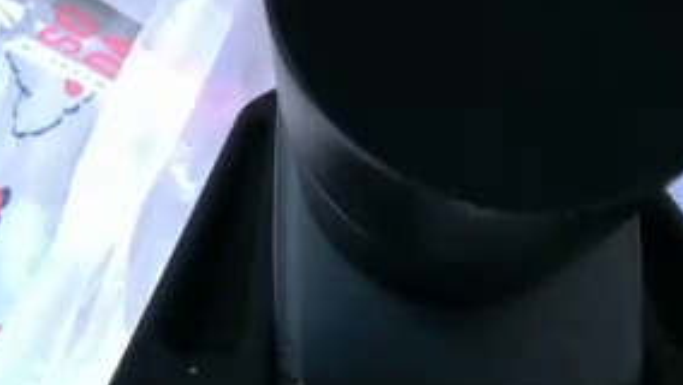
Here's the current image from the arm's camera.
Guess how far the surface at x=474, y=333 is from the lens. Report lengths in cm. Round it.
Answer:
8
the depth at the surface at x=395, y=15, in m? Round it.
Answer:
0.05
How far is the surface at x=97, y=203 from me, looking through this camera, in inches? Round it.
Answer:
12
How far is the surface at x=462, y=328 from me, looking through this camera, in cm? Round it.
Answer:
8
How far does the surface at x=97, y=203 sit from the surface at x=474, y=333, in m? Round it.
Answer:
0.26
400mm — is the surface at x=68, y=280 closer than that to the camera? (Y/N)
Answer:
Y
